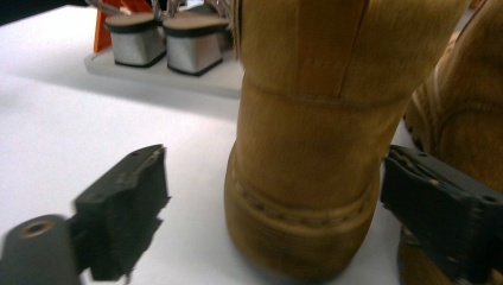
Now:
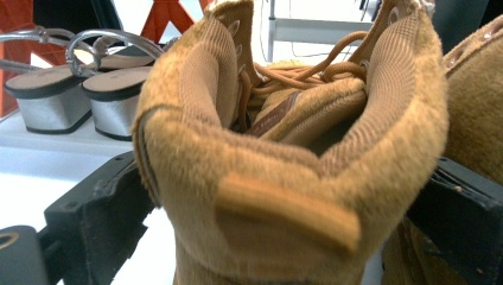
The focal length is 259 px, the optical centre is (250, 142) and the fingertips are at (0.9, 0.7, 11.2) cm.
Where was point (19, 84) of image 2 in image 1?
[114, 22]
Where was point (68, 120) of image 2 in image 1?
[147, 57]
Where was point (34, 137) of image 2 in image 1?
[121, 69]
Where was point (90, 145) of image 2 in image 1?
[163, 78]
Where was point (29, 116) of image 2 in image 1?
[118, 51]
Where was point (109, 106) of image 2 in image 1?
[181, 43]
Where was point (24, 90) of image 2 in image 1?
[117, 27]
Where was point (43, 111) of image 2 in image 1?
[129, 46]
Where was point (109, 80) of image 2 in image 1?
[184, 21]
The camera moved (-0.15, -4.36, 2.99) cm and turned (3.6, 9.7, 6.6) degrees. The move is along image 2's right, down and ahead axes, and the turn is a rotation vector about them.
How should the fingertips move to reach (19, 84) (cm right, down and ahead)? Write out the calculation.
Same point in image 1: (114, 22)
Lens distortion: small
Without the rotation = (114, 22) rotated by (-3.6, -9.7, -6.6) degrees = (43, 49)
Disparity in y = 49 − 84 = -35 px
Pixels from centre = 49 − 142 = -93 px
Depth = (focal length × move down − pixels from centre × move ahead) ÷ disparity = (259 × (-4.36) − (-93) × 2.99) ÷ (-35) = (-1129.24 − (-278.07)) ÷ (-35) = -851.17 ÷ (-35) = 24.3 cm
Right of the camera ≈ -22.0 cm
Down from the camera ≈ -5.4 cm
From the fingertips = (right, down, depth) − fingertips = (-22.0, -5.4, 24.3) − (0.9, 0.7, 11.2) = (-22.9, -6.1, 13.1) cm
Between the fingers? no
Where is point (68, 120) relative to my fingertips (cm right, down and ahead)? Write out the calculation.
Same point in image 1: (147, 57)
Lens distortion: small
Without the rotation = (147, 57) rotated by (-3.6, -9.7, -6.6) degrees = (85, 84)
Disparity in y = 84 − 120 = -36 px
Pixels from centre = 84 − 142 = -58 px
Depth = (focal length × move down − pixels from centre × move ahead) ÷ disparity = (259 × (-4.36) − (-58) × 2.99) ÷ (-36) = (-1129.24 − (-173.42)) ÷ (-36) = -955.82 ÷ (-36) = 26.6 cm
Right of the camera ≈ -19.0 cm
Down from the camera ≈ -2.2 cm
From the fingertips = (right, down, depth) − fingertips = (-19.0, -2.2, 26.6) − (0.9, 0.7, 11.2) = (-19.9, -2.9, 15.4) cm
Between the fingers? no
